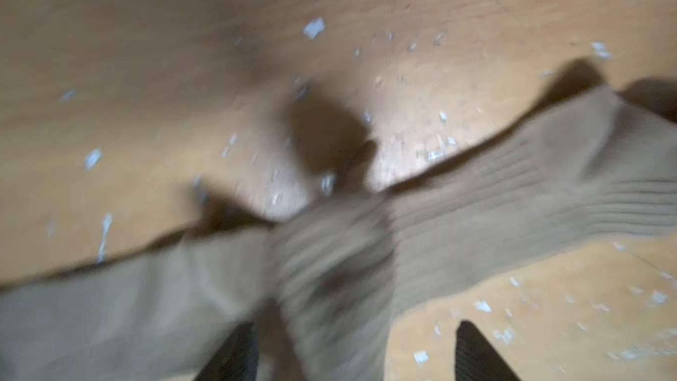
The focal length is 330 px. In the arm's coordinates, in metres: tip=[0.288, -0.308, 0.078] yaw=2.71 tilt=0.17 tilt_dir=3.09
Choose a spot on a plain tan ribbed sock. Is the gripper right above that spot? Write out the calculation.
Plain tan ribbed sock: at (599, 167)
Going straight down, the gripper lands at: (321, 201)
Offset right in the image ~ 0.142 m
Offset up in the image ~ 0.008 m
Image right, in the arm's axes = (cos(yaw), sin(yaw)) = (cos(2.71), sin(2.71)) = (-0.908, 0.418)
Image up, in the arm's axes = (-sin(yaw), cos(yaw)) = (-0.418, -0.908)
Move = offset right * image right + offset up * image up = 0.142 * (-0.908, 0.418) + 0.008 * (-0.418, -0.908) = (-0.132, 0.052) m
Goal = tip + move = (0.288, -0.308) + (-0.132, 0.052) = (0.156, -0.256) m
Distance to move = sqrt((-0.132)**2 + 0.052**2) = 0.142 m
Lined up (within 0.02 m)? 0.142 >= 0.02, so no
